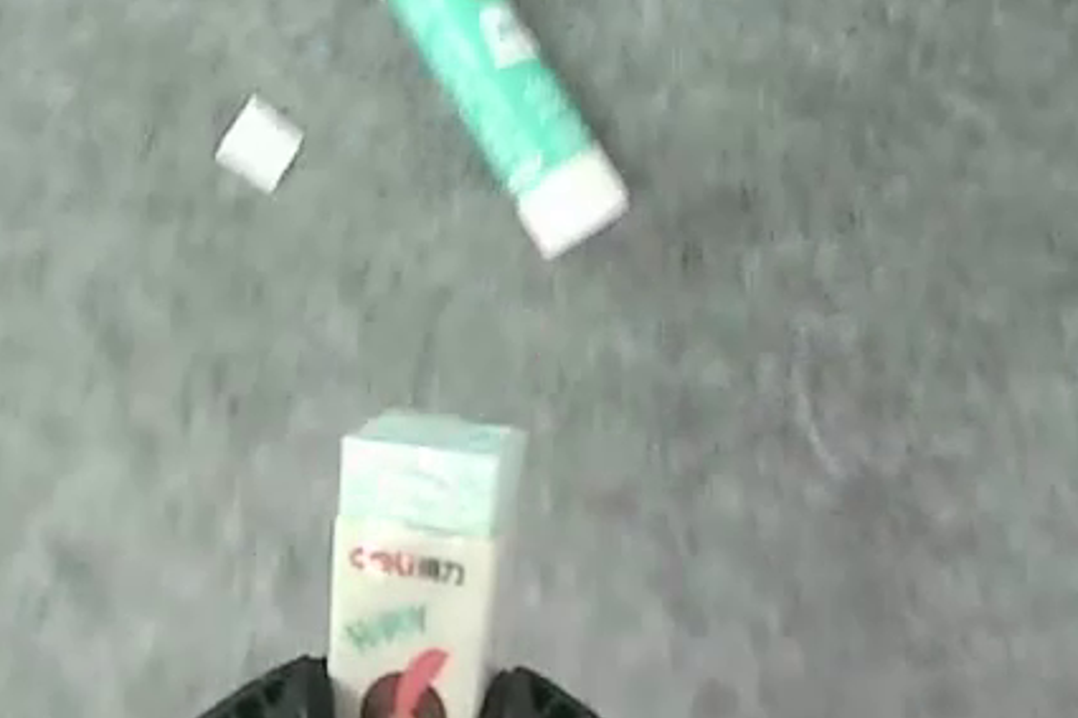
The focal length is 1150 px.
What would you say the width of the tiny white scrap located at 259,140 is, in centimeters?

1.5 centimeters

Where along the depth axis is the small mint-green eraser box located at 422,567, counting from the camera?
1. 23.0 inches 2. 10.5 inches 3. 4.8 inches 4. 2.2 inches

3

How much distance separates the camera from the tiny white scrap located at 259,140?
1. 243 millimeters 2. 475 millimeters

1

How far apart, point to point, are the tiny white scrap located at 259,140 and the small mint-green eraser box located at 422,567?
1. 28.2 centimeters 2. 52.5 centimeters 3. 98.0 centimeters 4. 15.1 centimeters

4

